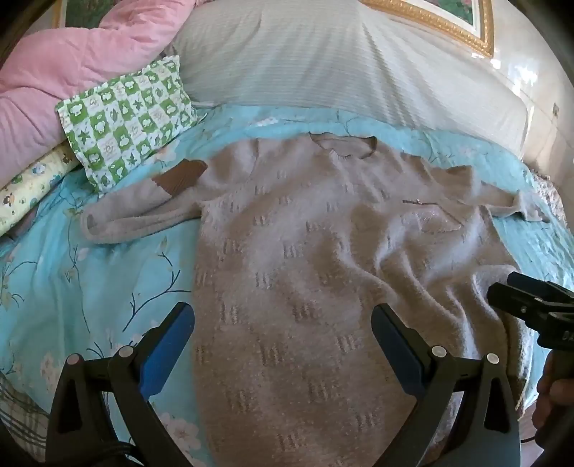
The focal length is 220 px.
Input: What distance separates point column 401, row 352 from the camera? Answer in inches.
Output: 2.8 in
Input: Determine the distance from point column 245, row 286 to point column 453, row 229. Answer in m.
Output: 0.303 m
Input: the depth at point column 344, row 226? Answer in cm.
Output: 26.6 cm
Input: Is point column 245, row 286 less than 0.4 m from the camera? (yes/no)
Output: yes
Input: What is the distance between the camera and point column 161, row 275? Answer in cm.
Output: 22.1 cm
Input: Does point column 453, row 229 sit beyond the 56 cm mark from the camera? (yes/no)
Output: no
